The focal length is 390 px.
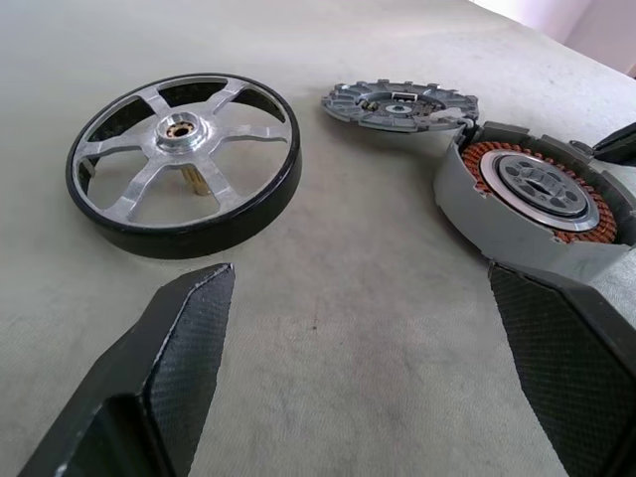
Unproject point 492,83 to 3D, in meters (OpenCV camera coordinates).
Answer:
(0.136, -0.125, 0.311)

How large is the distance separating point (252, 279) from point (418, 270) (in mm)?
67

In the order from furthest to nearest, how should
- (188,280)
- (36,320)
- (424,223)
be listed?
(424,223), (36,320), (188,280)

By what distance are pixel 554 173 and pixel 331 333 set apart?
0.137 meters

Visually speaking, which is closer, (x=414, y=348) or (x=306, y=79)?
(x=414, y=348)

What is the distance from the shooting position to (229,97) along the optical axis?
0.526 feet

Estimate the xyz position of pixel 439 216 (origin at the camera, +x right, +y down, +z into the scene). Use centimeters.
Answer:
(5.7, -1.2, 18.9)

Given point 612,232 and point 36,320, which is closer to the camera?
point 36,320

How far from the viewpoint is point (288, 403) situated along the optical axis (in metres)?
0.113

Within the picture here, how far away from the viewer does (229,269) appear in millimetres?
104

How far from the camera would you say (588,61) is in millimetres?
418

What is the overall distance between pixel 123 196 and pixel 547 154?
20.2cm

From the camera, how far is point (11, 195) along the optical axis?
14.5 cm

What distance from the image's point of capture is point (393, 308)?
144mm

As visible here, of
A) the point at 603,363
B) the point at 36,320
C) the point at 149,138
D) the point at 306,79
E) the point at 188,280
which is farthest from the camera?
the point at 306,79

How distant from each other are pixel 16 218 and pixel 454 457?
16.6cm

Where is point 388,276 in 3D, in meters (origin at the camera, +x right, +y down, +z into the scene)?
(0.026, 0.014, 0.155)

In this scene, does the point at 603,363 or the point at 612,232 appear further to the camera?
the point at 612,232

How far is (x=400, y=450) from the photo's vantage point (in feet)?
0.358

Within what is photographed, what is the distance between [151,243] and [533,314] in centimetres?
10.9

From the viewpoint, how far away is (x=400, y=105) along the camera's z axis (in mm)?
233

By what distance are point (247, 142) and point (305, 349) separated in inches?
4.49

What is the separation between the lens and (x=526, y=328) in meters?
0.085
